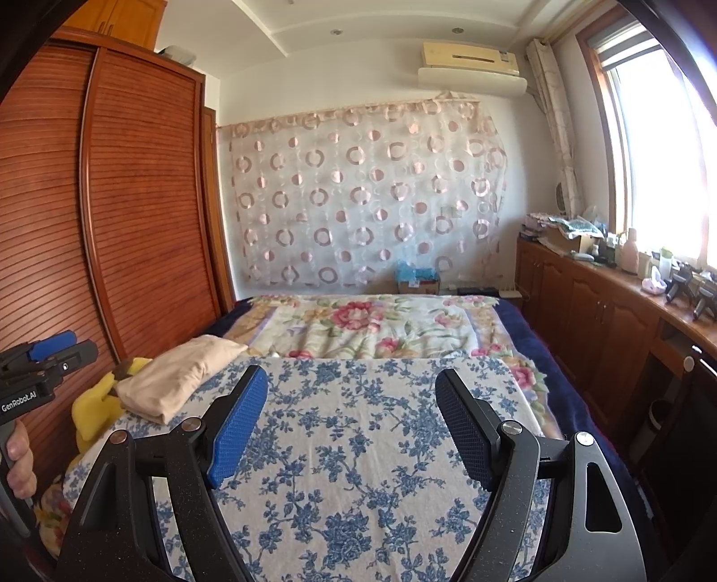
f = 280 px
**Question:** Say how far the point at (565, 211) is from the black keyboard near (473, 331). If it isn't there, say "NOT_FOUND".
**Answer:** NOT_FOUND

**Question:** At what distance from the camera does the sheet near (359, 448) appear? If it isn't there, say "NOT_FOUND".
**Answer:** 30 centimetres

